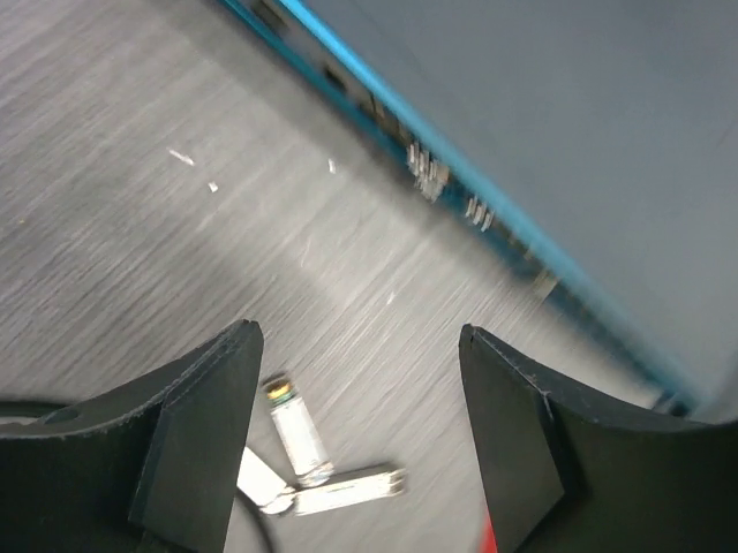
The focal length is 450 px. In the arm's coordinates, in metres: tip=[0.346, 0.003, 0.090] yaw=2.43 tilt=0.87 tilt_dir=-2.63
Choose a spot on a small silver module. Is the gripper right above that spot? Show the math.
Small silver module: at (301, 440)
Spot straight below the gripper: (301, 304)
Offset right in the image ≈ 0.000 m
Offset up in the image ≈ -0.069 m
Image right, in the arm's axes = (cos(yaw), sin(yaw)) = (cos(2.43), sin(2.43)) = (-0.757, 0.653)
Image up, in the arm's axes = (-sin(yaw), cos(yaw)) = (-0.653, -0.757)
Move = offset right × image right + offset up × image up = 0.000 × (-0.757, 0.653) + (-0.069) × (-0.653, -0.757) = (0.045, 0.052) m
Target = tip + move = (0.346, 0.003) + (0.045, 0.052) = (0.391, 0.055) m
Distance to move = √(0.045² + 0.052²) = 0.069 m
Lined up (within 0.02 m)? 0.069 ≥ 0.02, so no
